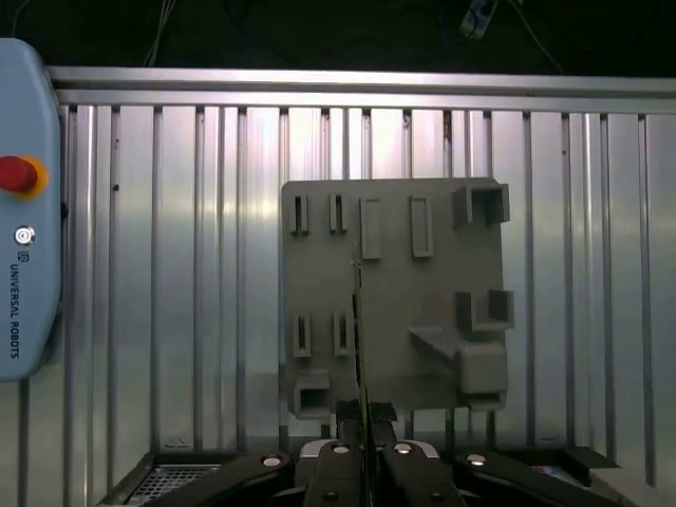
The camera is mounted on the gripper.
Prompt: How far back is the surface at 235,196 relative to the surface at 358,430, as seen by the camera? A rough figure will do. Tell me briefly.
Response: Roughly 0.26 m farther from the camera.

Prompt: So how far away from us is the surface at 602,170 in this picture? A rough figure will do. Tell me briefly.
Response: 0.41 m.

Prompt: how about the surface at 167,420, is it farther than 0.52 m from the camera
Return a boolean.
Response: false

